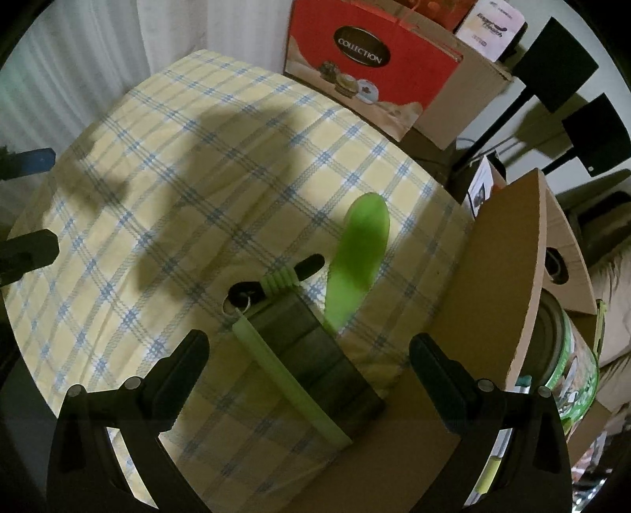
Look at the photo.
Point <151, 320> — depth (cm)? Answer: Approximately 13.0 cm
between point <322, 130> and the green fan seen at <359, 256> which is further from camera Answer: Point <322, 130>
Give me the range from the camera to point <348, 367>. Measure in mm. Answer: Approximately 129 mm
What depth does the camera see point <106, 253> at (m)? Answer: Approximately 0.132 m
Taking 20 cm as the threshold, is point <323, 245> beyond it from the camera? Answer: Nope
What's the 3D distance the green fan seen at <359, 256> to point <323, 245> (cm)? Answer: Approximately 2.6 cm
